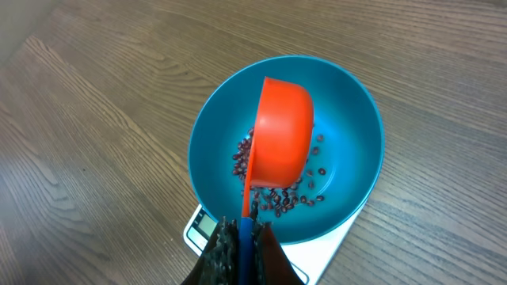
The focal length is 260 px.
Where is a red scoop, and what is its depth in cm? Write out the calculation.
Location: (281, 142)
Edges: (251, 146), (307, 156)
Size in the image = sqrt((307 - 251)^2 + (156 - 146)^2) = 57 px
Physical size: about 3.0 cm
Depth = focal length * physical size / size in the image = 260 * 3.0 / 57 = 13.7 cm
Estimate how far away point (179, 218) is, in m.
0.334
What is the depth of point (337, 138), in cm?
26.1
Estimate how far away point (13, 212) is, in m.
0.448
